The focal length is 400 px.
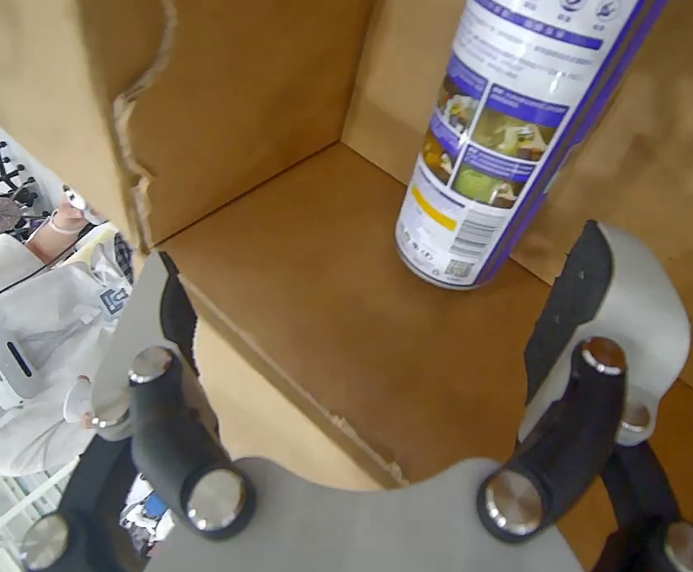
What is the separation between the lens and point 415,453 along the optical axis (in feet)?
0.60

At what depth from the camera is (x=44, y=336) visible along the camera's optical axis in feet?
2.72

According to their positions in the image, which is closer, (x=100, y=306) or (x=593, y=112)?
(x=593, y=112)

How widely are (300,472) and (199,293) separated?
107 millimetres

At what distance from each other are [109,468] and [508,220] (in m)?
0.16

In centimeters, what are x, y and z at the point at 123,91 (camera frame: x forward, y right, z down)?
(13.9, -8.2, -7.0)

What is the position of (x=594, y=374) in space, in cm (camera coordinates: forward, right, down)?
(6.9, 4.4, 1.6)

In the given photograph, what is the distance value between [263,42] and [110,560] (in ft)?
0.59

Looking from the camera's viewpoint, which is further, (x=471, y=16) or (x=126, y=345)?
(x=471, y=16)

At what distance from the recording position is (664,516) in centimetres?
6.8

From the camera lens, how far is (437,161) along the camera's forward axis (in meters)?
0.16

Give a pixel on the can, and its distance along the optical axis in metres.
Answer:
(525, 101), 0.123 metres

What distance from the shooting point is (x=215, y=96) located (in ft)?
0.55

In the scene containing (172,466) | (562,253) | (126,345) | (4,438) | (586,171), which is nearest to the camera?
(172,466)

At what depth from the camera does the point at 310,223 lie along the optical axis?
0.768 ft

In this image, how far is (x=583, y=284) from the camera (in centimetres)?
8.5

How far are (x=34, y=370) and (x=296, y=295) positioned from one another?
0.83 meters

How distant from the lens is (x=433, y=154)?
0.537ft
